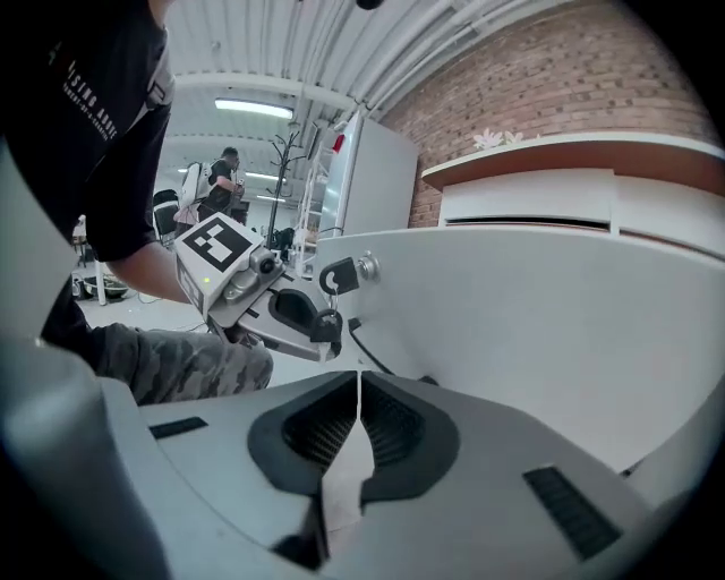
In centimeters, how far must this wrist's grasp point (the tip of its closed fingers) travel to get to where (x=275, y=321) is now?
9.7

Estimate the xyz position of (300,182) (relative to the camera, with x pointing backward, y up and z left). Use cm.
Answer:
(-543.4, 374.0, 214.8)

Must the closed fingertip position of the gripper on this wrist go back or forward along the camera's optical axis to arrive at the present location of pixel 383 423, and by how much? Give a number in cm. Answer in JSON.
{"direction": "back", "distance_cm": 2.9}

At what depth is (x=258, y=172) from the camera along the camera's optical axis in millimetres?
4687

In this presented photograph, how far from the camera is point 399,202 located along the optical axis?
1183 millimetres

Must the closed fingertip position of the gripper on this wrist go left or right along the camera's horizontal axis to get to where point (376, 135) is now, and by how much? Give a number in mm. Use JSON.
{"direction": "right", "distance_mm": 119}

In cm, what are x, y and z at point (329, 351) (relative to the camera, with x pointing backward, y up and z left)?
(-16.4, -6.4, 3.2)

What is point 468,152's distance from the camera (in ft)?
2.708

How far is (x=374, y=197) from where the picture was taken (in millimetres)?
1092

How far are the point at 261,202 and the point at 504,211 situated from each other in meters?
8.221

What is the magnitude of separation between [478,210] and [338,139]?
136.5 cm

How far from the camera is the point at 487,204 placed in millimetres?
252

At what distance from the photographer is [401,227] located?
1.245m

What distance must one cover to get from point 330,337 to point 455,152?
1.403 meters

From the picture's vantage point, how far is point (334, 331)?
0.594ft

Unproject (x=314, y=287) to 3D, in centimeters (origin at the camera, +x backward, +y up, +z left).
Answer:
(-21.5, 0.0, 5.9)

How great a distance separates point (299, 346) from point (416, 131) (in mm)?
1969

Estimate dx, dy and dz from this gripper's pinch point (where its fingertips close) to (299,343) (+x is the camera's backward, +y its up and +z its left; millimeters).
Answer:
(-49, -1, 52)

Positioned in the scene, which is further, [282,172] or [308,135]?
[308,135]

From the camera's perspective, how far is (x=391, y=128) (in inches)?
64.66

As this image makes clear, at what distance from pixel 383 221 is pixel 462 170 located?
0.945 meters

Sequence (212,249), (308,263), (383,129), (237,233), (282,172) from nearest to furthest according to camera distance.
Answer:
(212,249) < (237,233) < (383,129) < (282,172) < (308,263)

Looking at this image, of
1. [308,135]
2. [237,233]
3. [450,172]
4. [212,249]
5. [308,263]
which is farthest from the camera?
[308,135]

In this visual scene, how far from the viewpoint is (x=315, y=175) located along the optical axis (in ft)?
6.655

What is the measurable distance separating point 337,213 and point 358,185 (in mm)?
241

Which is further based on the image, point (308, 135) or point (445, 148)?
point (308, 135)
